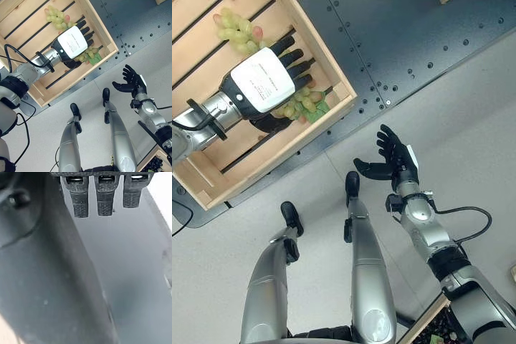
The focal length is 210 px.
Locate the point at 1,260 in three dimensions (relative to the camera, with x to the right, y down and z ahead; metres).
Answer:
(-0.023, 0.001, 0.055)

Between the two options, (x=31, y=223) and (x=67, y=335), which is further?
(x=67, y=335)

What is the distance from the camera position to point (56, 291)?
6.7 cm

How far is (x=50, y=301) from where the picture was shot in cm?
6.8

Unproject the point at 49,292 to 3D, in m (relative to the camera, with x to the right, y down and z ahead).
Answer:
(-0.012, 0.011, 0.065)

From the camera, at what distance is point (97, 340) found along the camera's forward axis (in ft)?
0.286

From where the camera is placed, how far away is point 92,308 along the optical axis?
7.9cm

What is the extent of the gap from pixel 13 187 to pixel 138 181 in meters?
0.084

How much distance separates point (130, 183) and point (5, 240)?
0.302 feet

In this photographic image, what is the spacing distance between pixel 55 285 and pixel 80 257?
0.014 metres

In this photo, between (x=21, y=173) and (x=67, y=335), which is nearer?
(x=21, y=173)

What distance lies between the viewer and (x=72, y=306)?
0.238 feet

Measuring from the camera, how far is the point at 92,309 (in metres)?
0.079

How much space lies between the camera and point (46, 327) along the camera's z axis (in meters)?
0.074

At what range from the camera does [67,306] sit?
71 millimetres

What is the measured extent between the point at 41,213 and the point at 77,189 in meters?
0.074

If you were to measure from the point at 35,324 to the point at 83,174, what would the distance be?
0.058 m

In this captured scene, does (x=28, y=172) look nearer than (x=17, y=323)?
Yes

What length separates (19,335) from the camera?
0.076m

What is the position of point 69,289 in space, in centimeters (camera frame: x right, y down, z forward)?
(-0.6, 1.0, 6.9)
